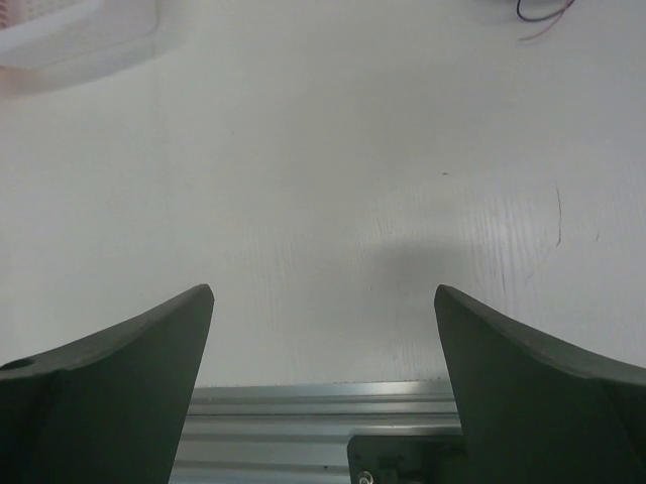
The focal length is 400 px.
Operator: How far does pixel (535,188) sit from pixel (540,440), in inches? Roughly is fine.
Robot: around 12 in
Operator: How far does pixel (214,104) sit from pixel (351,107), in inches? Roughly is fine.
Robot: around 6 in
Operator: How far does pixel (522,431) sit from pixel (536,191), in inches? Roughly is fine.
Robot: around 11 in
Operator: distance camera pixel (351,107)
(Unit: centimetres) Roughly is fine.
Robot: around 37 cm
